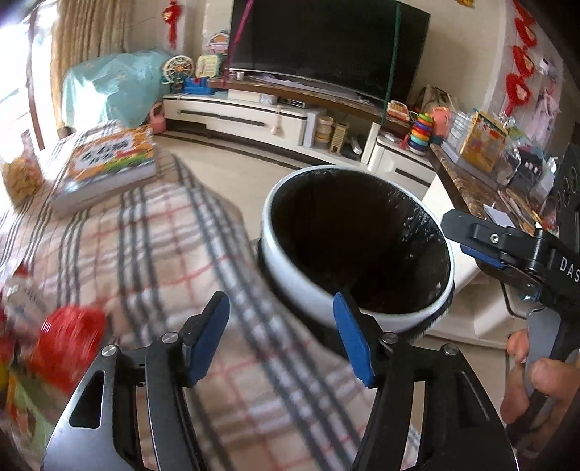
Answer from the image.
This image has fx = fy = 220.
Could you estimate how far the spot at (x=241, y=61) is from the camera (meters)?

1.135 m

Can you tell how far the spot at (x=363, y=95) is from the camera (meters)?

1.078 m

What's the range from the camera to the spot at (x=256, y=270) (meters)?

0.171 m

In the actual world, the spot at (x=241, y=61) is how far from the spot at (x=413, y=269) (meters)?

1.575 m

